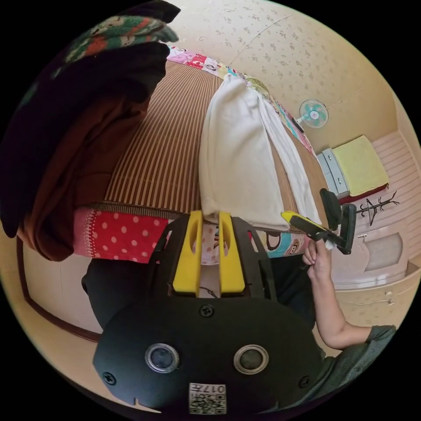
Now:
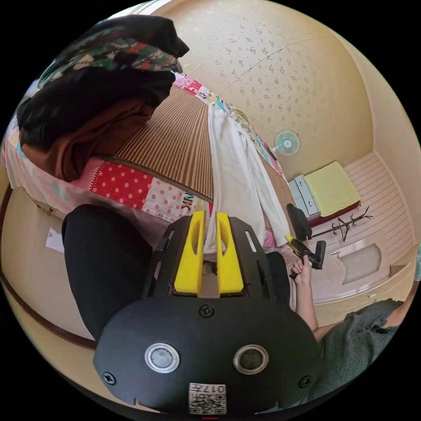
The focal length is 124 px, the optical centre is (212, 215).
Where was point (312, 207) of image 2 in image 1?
[342, 185]
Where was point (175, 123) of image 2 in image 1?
[183, 110]
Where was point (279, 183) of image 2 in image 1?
[310, 161]
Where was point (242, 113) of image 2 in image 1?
[259, 82]
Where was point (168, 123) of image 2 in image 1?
[173, 114]
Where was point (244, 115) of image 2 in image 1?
[262, 85]
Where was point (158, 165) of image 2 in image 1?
[171, 195]
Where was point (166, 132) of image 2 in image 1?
[173, 130]
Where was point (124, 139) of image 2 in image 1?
[111, 166]
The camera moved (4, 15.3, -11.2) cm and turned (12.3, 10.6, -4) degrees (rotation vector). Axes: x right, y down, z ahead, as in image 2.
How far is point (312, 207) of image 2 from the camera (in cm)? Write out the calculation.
Same point in image 1: (342, 185)
Lens distortion: too large to triangulate
Depth ≈ 223.2 cm
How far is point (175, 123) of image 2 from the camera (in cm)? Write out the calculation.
Same point in image 1: (183, 110)
Lens distortion: too large to triangulate
Depth ≈ 46.4 cm
